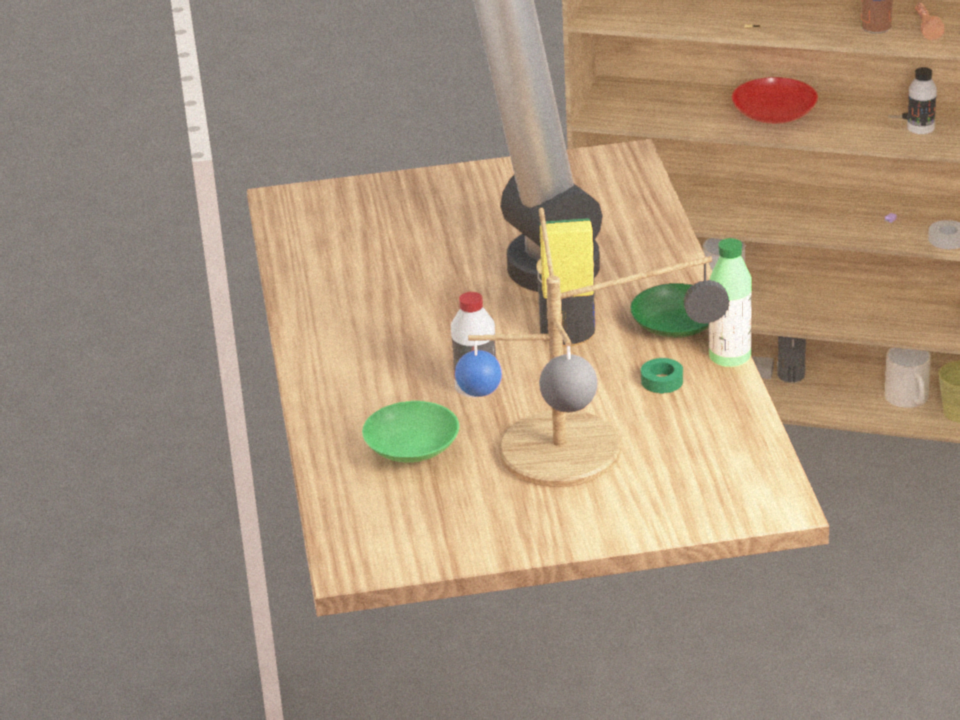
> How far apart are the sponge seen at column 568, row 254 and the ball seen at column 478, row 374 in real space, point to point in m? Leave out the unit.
0.19
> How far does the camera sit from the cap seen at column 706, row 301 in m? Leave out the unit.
2.99
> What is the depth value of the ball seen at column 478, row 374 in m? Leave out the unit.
3.01
